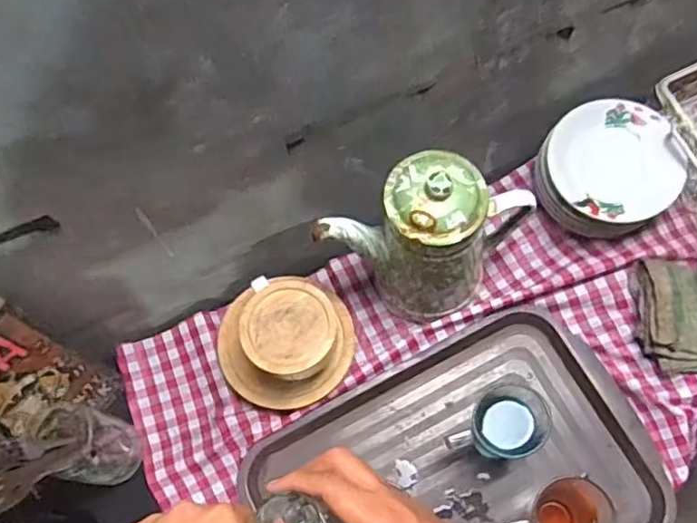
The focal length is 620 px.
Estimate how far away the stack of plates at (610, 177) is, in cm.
71.1
